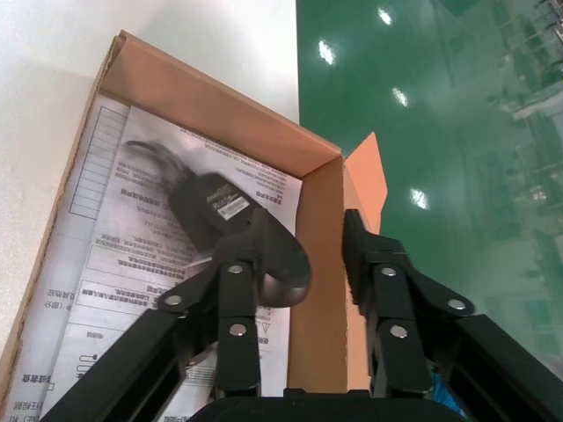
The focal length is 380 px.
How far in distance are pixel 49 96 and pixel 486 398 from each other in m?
0.239

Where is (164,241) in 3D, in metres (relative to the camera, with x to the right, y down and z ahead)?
(-0.069, 0.018, 0.227)

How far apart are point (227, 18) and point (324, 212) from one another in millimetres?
175

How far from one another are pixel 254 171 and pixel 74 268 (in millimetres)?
135

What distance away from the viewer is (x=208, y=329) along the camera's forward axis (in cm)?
10.0

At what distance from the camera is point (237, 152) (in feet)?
0.913

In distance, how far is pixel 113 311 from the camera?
201 millimetres

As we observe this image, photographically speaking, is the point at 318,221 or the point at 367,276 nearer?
the point at 367,276

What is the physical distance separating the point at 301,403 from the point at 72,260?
0.174 m

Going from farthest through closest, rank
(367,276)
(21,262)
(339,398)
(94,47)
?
1. (94,47)
2. (21,262)
3. (367,276)
4. (339,398)

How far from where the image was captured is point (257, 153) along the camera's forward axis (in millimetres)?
282

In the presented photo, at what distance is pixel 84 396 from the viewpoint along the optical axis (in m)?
0.067

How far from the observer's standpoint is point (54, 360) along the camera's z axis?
181 mm

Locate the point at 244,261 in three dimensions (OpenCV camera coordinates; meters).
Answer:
(-0.011, 0.015, 0.111)

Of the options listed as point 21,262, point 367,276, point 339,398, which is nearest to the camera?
point 339,398

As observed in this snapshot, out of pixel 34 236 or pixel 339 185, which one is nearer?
pixel 34 236

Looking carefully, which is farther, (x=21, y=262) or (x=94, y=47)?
(x=94, y=47)

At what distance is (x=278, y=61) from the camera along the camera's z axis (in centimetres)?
33.2

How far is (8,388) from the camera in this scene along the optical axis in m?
0.166

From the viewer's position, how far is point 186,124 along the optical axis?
25.5 centimetres

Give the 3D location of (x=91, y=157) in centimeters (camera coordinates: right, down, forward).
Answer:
(-10.7, -3.0, 21.6)

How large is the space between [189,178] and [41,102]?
0.292 feet

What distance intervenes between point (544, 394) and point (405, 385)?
0.025 m
